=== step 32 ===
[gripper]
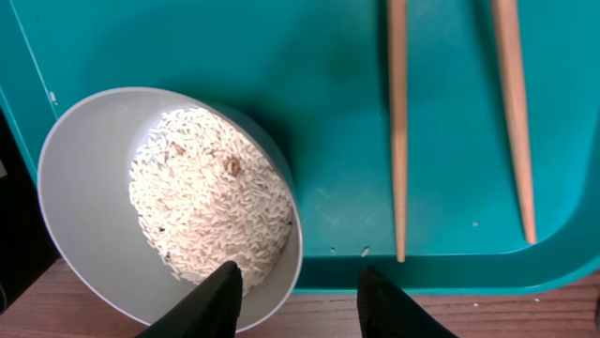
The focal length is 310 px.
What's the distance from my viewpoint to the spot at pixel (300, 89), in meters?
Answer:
0.146
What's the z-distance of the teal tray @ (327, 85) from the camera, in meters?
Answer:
0.143
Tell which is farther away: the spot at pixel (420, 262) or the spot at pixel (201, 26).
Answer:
spot at pixel (420, 262)
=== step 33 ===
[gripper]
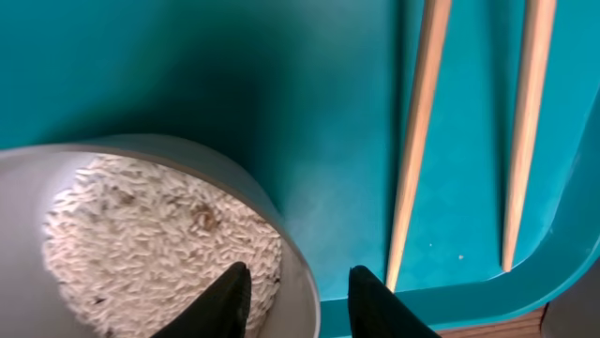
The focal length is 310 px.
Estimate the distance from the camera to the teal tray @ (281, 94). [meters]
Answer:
0.113
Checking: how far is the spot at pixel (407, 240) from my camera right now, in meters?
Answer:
0.147
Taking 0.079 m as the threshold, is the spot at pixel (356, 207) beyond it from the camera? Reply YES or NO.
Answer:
YES
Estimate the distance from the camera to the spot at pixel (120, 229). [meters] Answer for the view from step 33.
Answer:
0.118
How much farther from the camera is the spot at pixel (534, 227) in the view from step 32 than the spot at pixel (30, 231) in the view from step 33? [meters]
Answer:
0.035
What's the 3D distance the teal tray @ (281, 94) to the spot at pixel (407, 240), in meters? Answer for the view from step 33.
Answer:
0.092
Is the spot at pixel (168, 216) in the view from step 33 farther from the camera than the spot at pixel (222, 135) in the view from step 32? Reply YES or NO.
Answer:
NO
